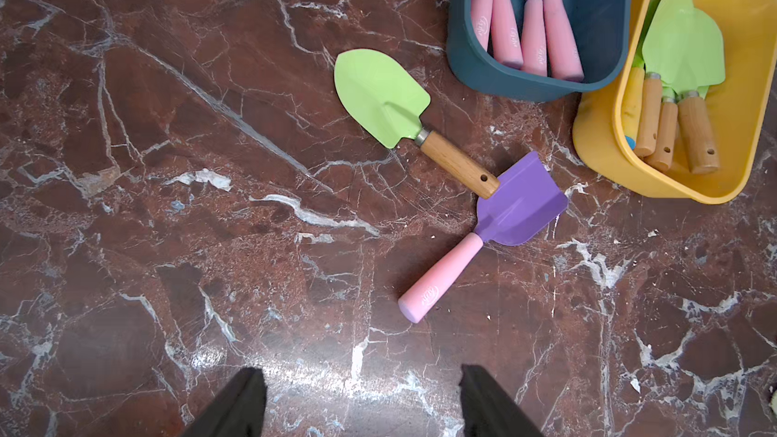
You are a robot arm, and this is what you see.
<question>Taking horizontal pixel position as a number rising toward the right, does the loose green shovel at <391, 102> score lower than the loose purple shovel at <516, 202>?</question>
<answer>yes</answer>
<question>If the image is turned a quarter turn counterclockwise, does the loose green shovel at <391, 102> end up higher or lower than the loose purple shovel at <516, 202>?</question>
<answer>lower</answer>
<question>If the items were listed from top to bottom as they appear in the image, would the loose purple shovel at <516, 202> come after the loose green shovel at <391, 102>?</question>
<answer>yes</answer>
